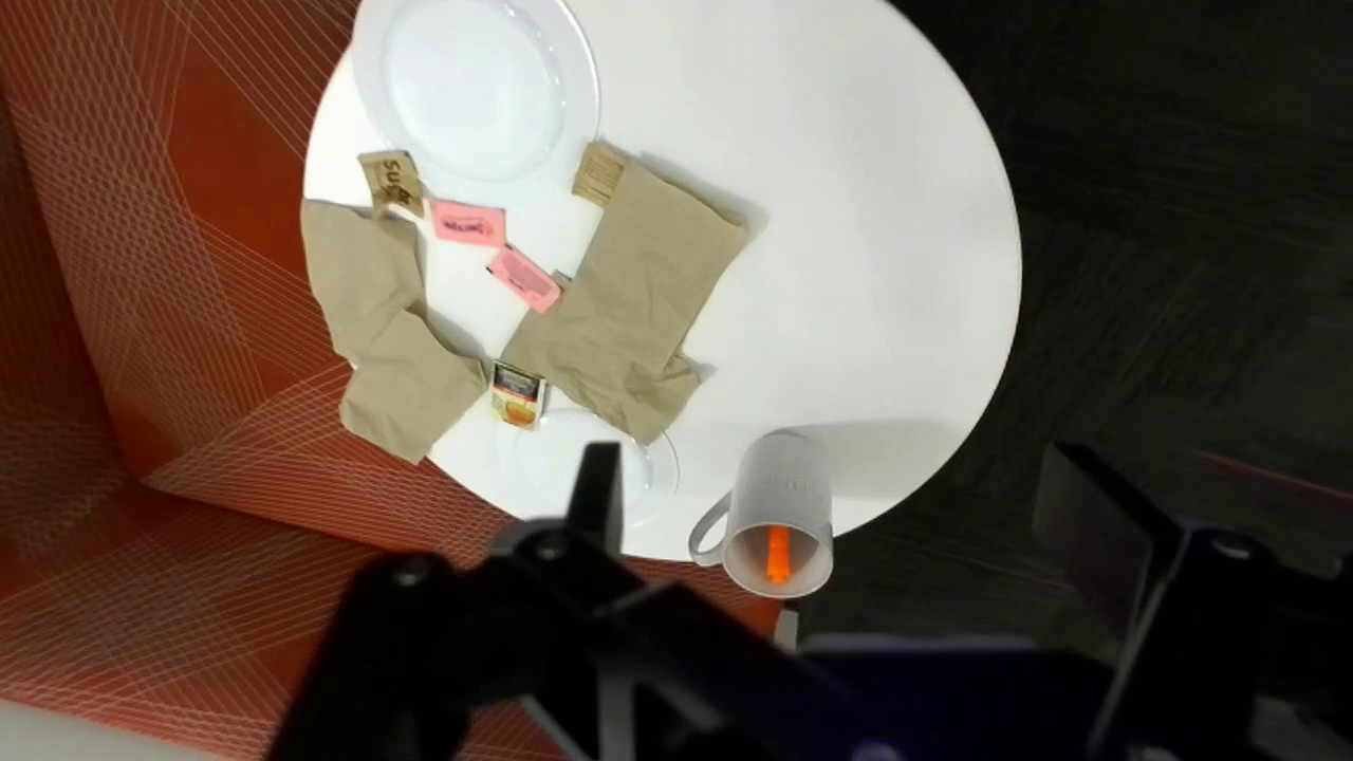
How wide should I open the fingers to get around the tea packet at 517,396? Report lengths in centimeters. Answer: 5.1 centimeters.
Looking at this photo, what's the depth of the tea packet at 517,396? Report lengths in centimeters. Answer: 72.1 centimeters.
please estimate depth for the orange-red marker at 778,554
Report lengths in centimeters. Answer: 66.3 centimeters.
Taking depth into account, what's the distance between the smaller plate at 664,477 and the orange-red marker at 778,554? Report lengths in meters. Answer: 0.147 meters.
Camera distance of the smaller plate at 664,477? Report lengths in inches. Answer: 29.8 inches.
